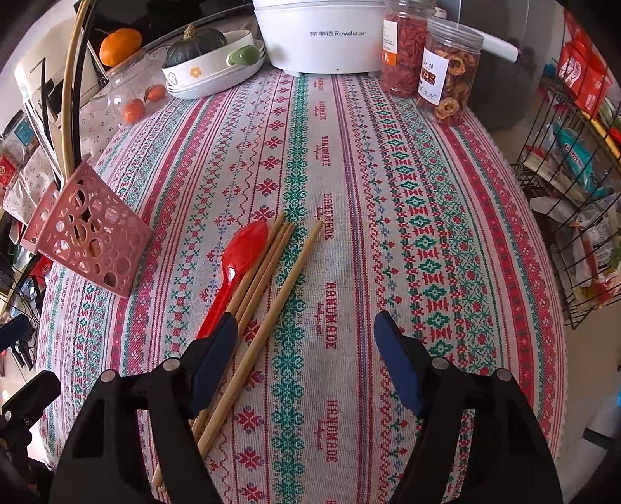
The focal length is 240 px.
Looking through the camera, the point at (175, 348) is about 5.5 in away.
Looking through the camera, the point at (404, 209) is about 6.4 in away.
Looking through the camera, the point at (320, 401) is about 4.6 in away.
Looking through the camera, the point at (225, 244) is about 6.7 in away.
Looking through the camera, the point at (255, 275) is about 6.0 in away.
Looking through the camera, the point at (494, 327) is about 4.6 in away.
